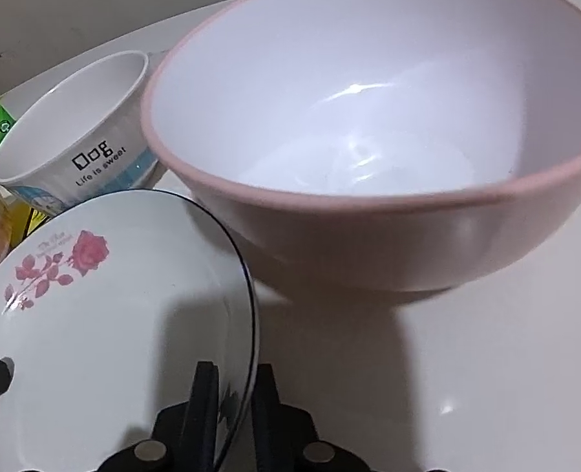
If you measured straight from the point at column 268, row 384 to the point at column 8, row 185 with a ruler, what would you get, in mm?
Approximately 167 millimetres.
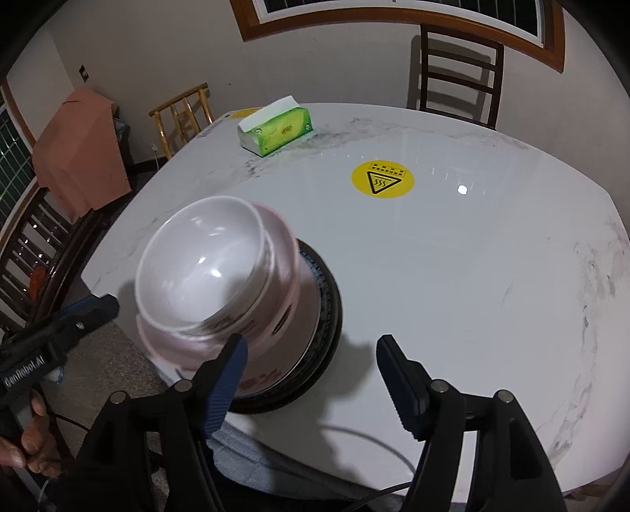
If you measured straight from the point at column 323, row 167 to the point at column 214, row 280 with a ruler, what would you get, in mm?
Approximately 270 millimetres.
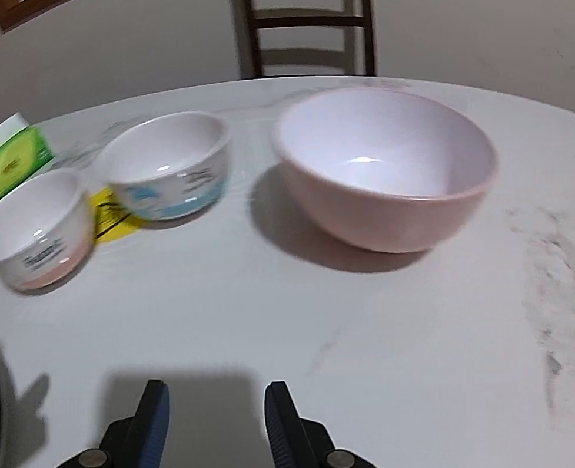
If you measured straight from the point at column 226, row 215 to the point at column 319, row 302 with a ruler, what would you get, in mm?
Approximately 116 millimetres.
